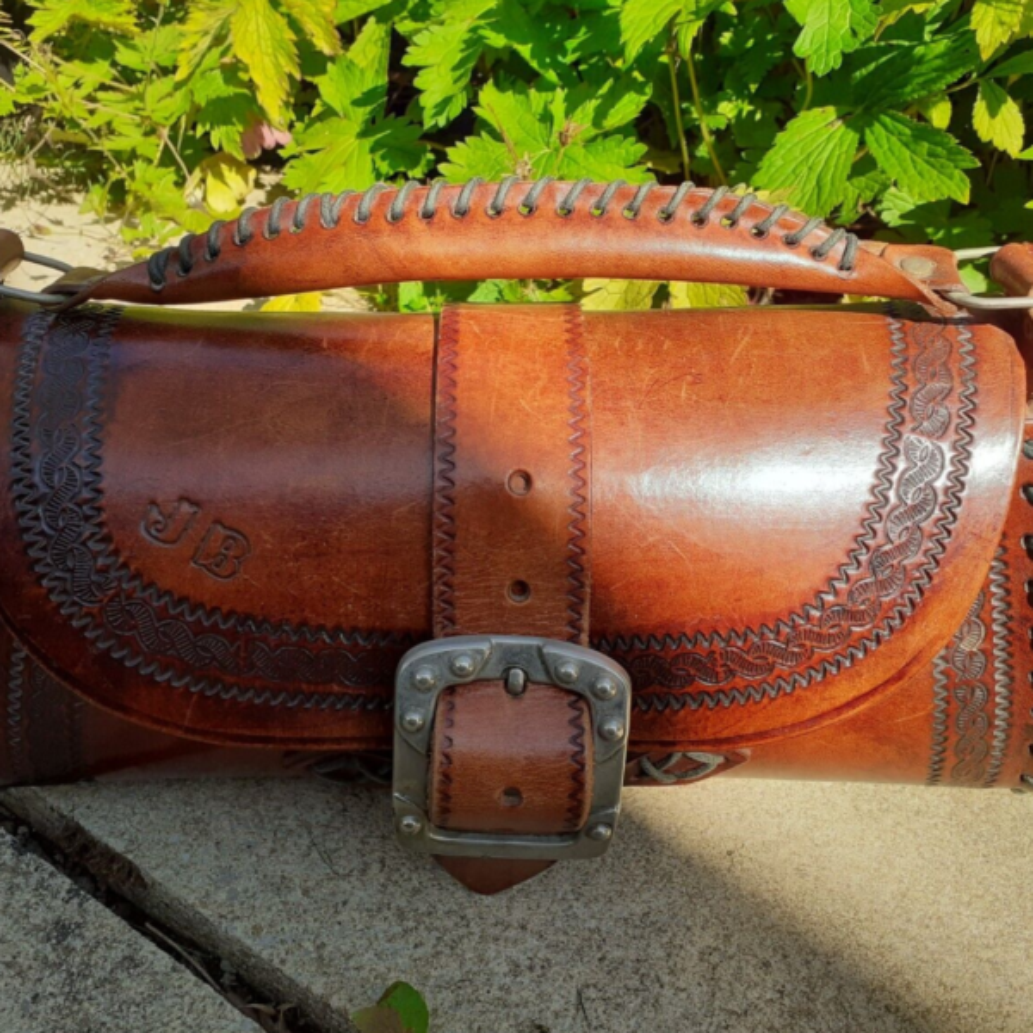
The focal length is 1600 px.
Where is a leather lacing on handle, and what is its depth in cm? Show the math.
Position in the image: (493, 212)
Edges: (147, 264), (849, 233)
Apparent span = sqrt((849 - 147)^2 + (264 - 233)^2) = 703 px
Real span ≈ 18.8 cm
Depth = focal length * real span / apparent span = 1600 * 18.8 / 703 = 42.8 cm
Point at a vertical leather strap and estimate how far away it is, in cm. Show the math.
Position in the image: (512, 574)
Edges: (507, 884), (512, 310)
Apparent span = sqrt((512 - 507)^2 + (884 - 310)^2) = 574 px
Real span ≈ 14.5 cm
Depth = focal length * real span / apparent span = 1600 * 14.5 / 574 = 40.4 cm
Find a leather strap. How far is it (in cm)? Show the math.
Position in the image: (525, 247)
Edges: (50, 288), (946, 253)
Apparent span = sqrt((946 - 50)^2 + (288 - 253)^2) = 897 px
Real span ≈ 23.9 cm
Depth = focal length * real span / apparent span = 1600 * 23.9 / 897 = 42.6 cm
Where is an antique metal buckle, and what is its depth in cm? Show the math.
Position in the image: (519, 677)
Edges: (395, 744), (627, 729)
Apparent span = sqrt((627 - 395)^2 + (744 - 729)^2) = 232 px
Real span ≈ 5.9 cm
Depth = focal length * real span / apparent span = 1600 * 5.9 / 232 = 40.7 cm
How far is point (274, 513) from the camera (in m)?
0.41
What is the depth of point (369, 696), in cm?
41.8
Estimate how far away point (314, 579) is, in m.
0.41
